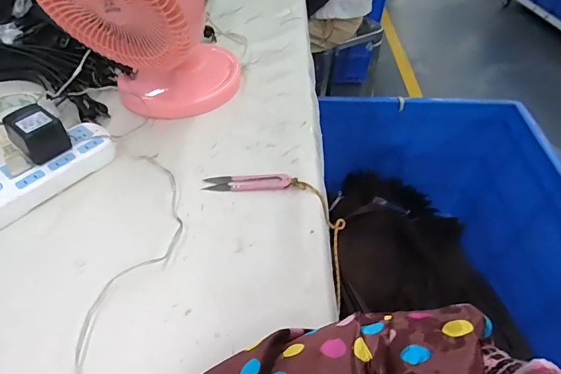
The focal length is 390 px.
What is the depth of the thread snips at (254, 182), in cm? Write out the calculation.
Edge pixels: (205, 182), (293, 179)
Actual span ≈ 10.6 cm
Span in the image = sqrt((293 - 205)^2 + (182 - 179)^2) = 88 px
Distance = focal length * actual span / span in the image = 390 * 10.6 / 88 = 47.0 cm
